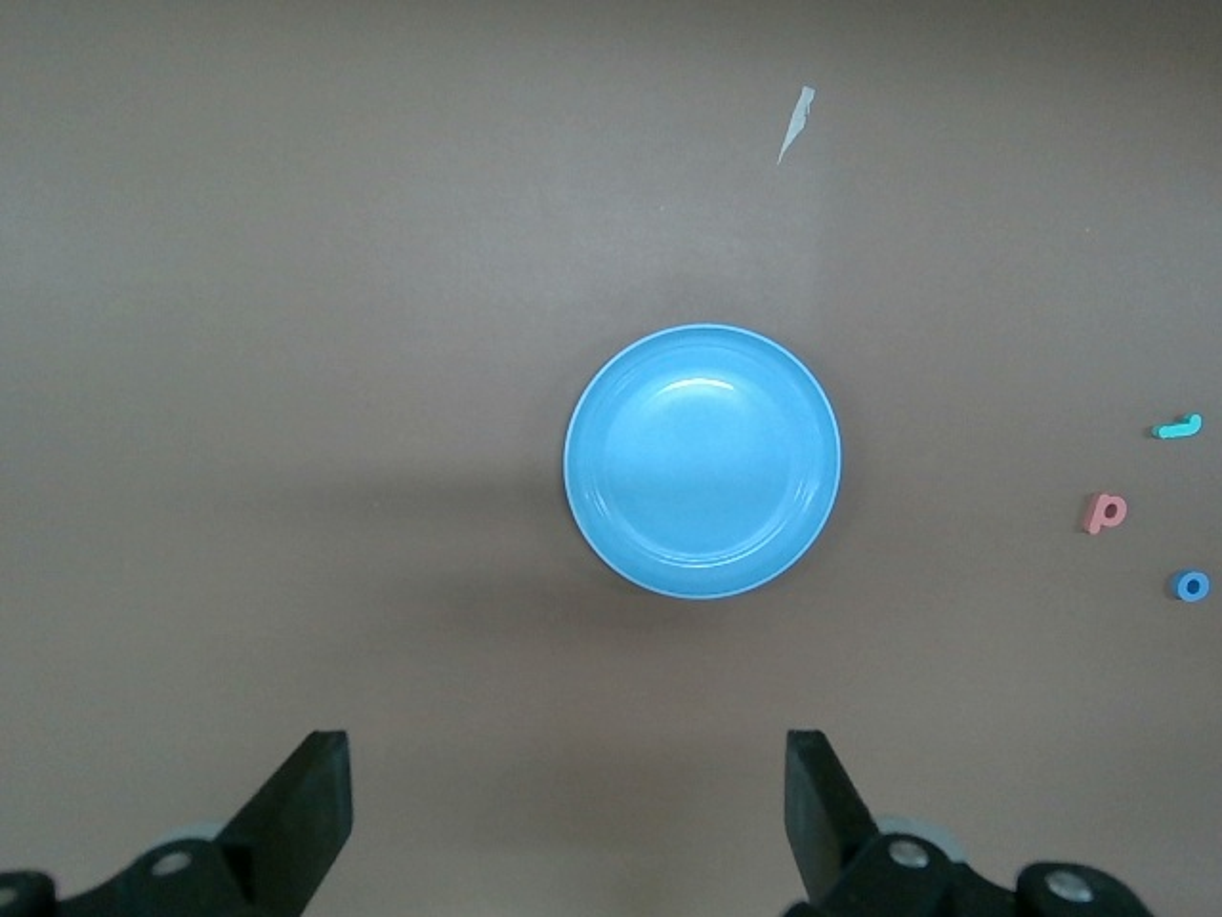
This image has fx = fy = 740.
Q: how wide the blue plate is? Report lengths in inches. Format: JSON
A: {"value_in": 7.8}
